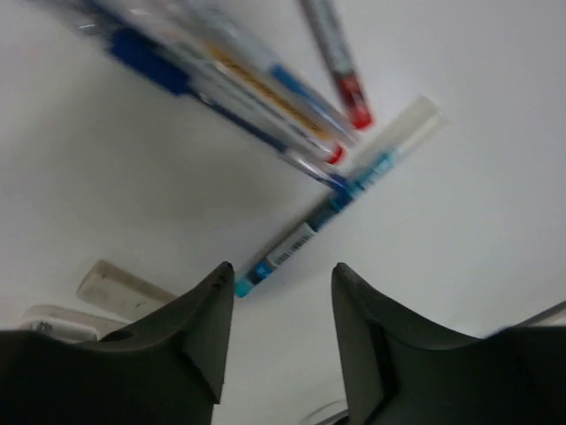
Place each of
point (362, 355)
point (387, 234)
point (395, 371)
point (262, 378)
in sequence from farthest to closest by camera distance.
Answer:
point (262, 378)
point (387, 234)
point (362, 355)
point (395, 371)

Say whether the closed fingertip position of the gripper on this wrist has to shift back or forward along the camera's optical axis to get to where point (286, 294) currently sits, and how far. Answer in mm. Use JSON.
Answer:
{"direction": "forward", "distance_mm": 62}

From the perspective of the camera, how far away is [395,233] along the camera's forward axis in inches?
7.74

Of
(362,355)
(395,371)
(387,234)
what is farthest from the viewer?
(387,234)

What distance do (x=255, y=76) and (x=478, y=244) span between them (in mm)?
167

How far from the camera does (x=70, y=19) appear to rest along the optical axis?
0.120m

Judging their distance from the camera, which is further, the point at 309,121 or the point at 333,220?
the point at 333,220

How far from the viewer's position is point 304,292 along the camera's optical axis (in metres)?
0.212

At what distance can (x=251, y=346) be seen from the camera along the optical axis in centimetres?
23.2

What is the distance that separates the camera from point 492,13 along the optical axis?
14.1cm

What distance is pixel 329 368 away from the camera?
0.260 metres

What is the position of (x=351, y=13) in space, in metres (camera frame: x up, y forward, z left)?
(0.077, 0.132, -0.025)

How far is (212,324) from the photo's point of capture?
100 mm

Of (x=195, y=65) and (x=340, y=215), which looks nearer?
(x=195, y=65)

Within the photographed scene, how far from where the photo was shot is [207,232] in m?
0.177

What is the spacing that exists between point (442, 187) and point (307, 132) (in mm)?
84

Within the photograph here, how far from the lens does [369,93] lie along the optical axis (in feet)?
0.494

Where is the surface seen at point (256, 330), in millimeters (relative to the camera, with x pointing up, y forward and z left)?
(-75, 224, 20)

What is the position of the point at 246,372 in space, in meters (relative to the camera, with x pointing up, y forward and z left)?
(-0.112, 0.247, 0.029)

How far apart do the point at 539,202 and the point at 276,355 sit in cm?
19.1

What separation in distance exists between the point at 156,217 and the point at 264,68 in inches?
3.41

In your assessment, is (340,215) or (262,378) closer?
(340,215)

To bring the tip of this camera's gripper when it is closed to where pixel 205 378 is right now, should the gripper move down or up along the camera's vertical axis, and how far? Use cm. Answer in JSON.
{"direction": "down", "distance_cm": 2.0}

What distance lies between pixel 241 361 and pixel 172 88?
0.604 ft

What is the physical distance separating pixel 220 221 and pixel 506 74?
0.150m

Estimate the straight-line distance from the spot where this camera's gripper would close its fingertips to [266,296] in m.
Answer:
0.066

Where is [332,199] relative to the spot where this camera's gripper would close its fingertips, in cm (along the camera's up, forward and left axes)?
(3.1, 2.6, -2.4)
